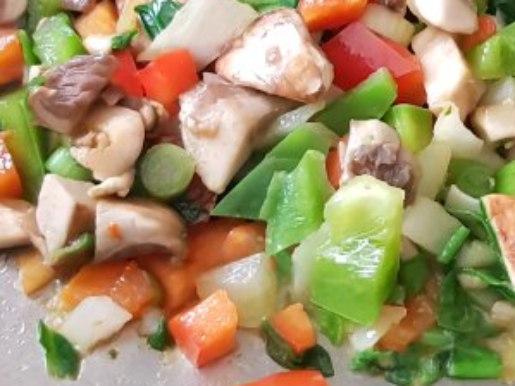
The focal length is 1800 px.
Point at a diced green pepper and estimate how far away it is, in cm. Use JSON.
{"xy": [360, 102], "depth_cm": 33.5}
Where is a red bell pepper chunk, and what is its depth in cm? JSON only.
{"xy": [371, 59], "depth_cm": 33.9}
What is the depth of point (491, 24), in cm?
34.7
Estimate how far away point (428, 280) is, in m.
0.328
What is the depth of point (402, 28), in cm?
34.4
